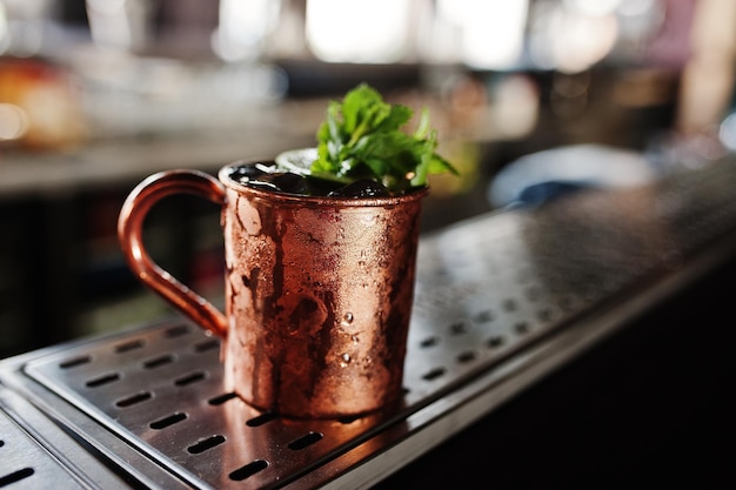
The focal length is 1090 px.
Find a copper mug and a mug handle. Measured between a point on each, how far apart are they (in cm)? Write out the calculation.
Copper mug: at (296, 290), depth ≈ 43.7 cm
Mug handle: at (142, 257), depth ≈ 46.7 cm
Gap in the image plane ≈ 6.9 cm
Depth gap = 46.7 - 43.7 = 3.0 cm
Straight-line distance = √(gap in the image plane² + depth gap²) = √(6.9² + 3.0²) = 7.5 cm
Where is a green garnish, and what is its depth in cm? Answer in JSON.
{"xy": [376, 143], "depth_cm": 45.1}
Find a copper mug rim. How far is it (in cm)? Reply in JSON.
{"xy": [314, 197], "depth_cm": 42.5}
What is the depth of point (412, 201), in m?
0.444
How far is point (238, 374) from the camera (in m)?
0.472
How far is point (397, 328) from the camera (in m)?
0.464
